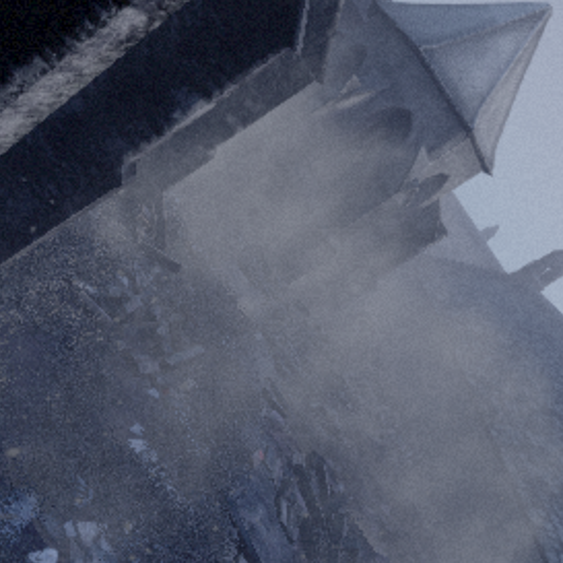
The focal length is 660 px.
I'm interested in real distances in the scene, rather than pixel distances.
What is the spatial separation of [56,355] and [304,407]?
25.6ft

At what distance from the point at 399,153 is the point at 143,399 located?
12.4m

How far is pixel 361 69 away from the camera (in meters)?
19.3

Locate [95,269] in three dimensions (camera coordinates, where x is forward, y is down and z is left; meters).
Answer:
(10.46, -0.22, 2.82)

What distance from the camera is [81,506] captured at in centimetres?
763

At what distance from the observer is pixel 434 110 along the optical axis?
19.1 meters

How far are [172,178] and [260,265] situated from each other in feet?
23.8

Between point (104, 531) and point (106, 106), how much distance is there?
471 cm

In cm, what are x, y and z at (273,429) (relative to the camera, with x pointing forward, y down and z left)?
(1360, 297, 11)

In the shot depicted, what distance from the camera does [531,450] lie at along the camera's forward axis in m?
22.2

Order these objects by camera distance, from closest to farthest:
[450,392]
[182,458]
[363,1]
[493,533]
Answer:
[182,458], [493,533], [363,1], [450,392]

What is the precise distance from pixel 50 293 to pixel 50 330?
3.21 feet

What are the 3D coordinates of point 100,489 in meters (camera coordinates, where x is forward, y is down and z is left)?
(7.70, 2.30, 1.99)

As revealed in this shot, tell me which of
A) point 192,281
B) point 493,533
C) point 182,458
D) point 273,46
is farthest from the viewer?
point 493,533

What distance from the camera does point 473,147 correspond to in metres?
19.9

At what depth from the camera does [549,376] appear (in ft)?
98.6

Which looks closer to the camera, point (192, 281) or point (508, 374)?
point (192, 281)

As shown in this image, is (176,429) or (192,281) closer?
(176,429)

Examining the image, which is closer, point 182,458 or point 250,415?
point 182,458

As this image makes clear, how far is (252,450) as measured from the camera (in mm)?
12361

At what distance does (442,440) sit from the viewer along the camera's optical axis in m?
24.9

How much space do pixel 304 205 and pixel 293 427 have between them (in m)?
7.88

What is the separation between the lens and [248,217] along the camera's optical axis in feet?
67.2
